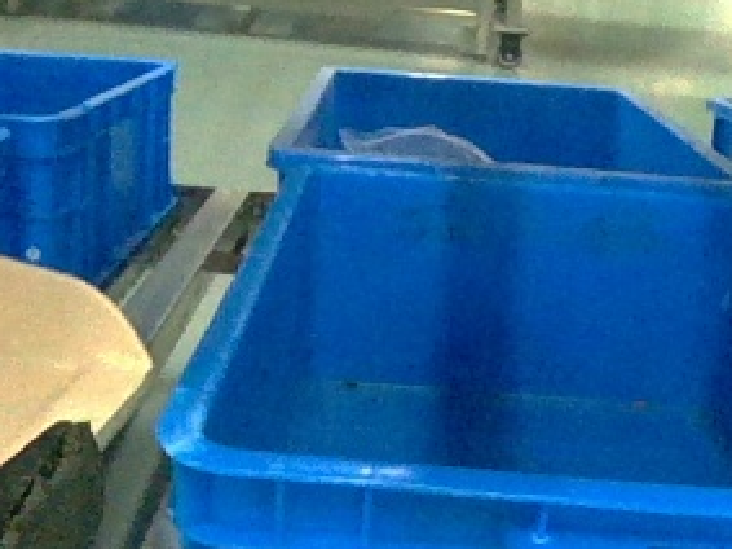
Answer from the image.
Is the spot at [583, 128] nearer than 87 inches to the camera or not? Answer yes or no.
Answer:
yes
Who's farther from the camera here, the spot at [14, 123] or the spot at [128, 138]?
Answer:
the spot at [128, 138]
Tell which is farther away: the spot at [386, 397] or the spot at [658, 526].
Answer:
the spot at [386, 397]
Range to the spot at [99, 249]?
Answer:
37.2 inches
